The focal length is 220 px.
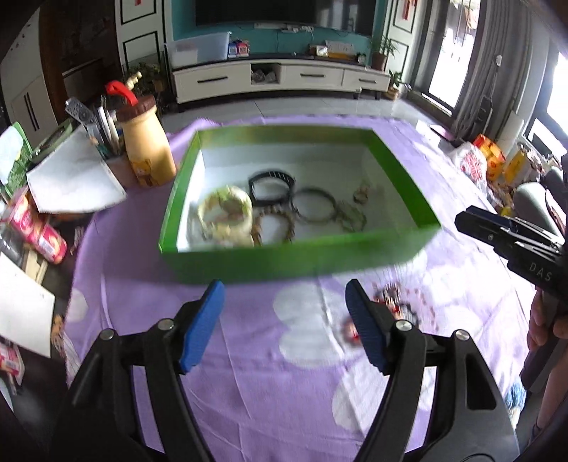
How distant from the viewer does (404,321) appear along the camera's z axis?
0.071m

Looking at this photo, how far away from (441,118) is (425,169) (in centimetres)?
245.7

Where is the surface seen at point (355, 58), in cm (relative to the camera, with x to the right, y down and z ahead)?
(72.6, -168.0, 164.3)

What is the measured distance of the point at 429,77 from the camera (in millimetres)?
1898

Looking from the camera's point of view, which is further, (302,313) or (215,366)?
(302,313)

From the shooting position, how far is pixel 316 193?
1.007 feet

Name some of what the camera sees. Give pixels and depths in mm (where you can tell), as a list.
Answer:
- black band (272, 185)
- greenish chain bracelet (351, 217)
- shallow green box (291, 261): 190 mm
- thin dark bangle (316, 206)
- brown lid (136, 109): 207 mm
- brown bead bracelet (273, 227)

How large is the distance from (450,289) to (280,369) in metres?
0.236

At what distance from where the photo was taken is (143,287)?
0.203 metres

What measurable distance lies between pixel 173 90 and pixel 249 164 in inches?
64.71

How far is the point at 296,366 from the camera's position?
0.171 meters

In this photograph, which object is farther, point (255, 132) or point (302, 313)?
point (255, 132)

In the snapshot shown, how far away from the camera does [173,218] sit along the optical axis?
19.1cm

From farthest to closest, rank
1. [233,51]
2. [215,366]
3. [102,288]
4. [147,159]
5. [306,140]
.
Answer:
[233,51], [306,140], [147,159], [102,288], [215,366]

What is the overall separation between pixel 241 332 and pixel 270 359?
38 mm

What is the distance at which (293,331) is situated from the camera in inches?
7.60

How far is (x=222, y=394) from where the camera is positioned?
0.148m

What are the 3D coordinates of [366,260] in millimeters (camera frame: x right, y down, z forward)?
(86, 37, 215)
